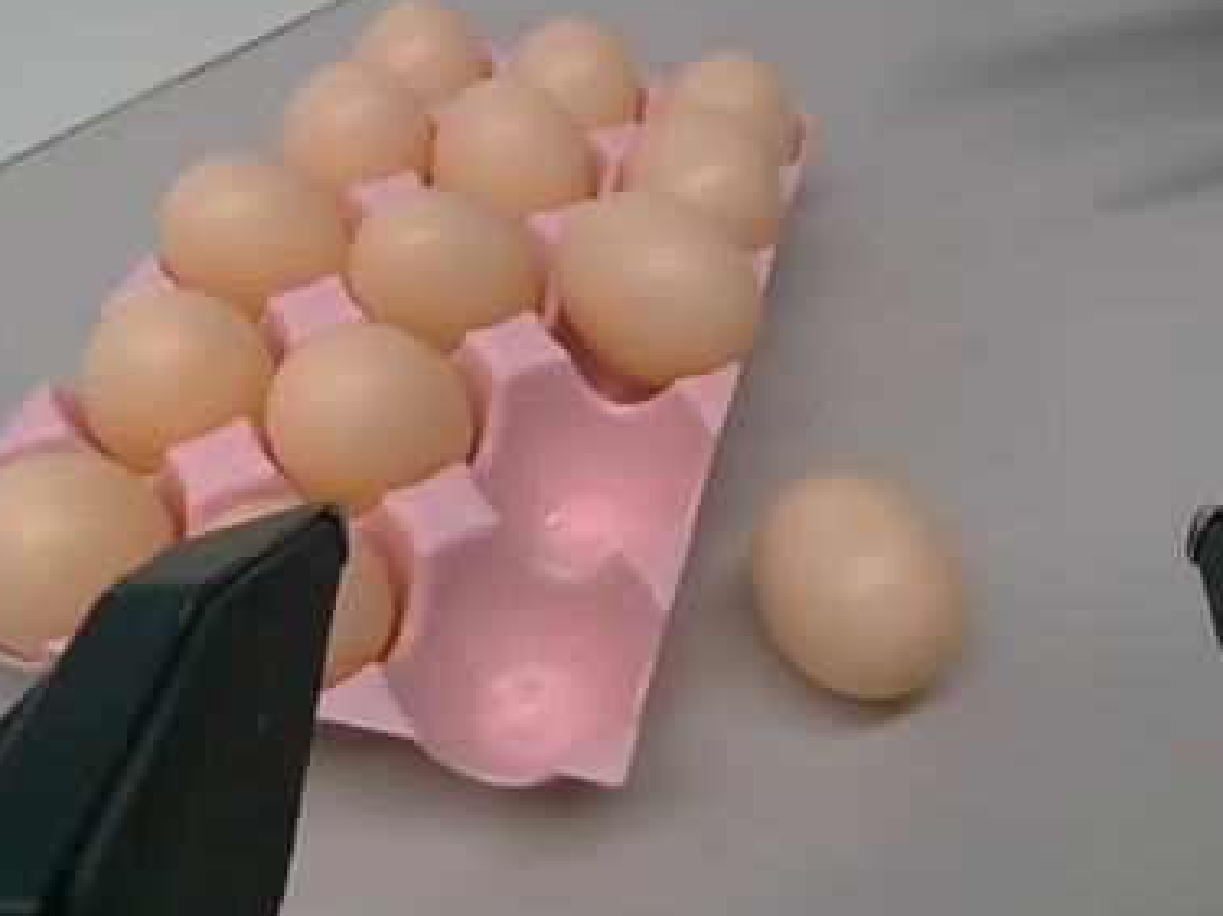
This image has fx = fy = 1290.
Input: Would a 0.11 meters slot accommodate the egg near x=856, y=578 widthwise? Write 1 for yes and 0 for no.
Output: 1
